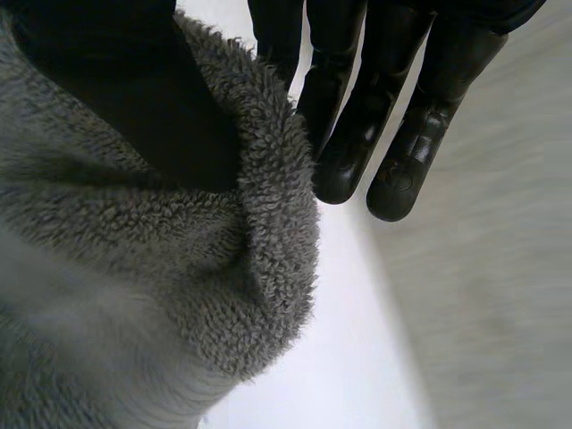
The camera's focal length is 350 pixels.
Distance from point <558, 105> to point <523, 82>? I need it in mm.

Close to 57 mm.

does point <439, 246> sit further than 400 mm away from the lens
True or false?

True

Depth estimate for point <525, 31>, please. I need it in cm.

Roughly 51.6 cm from the viewpoint.

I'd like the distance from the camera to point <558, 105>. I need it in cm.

Approximately 49.7 cm.

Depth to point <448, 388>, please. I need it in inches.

It's 22.9 in away.

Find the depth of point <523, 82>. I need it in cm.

That's 51.8 cm.

